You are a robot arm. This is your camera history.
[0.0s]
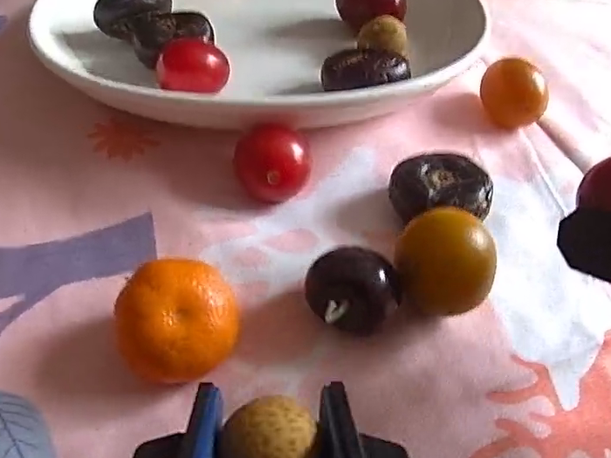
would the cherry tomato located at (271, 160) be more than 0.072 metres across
no
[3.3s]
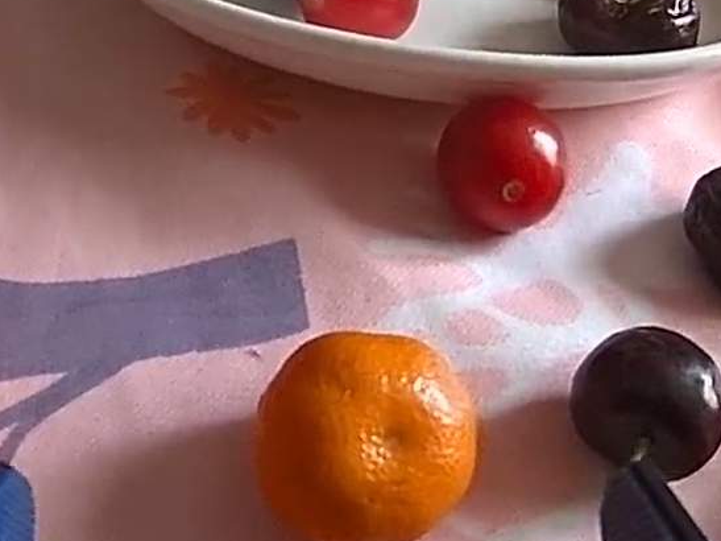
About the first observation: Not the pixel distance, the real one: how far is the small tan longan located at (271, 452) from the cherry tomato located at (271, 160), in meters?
The segment joining the small tan longan located at (271, 452) and the cherry tomato located at (271, 160) has a length of 0.124 metres.
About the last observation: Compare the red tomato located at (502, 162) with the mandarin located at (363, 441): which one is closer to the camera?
Of the red tomato located at (502, 162) and the mandarin located at (363, 441), the lower depth value goes to the mandarin.
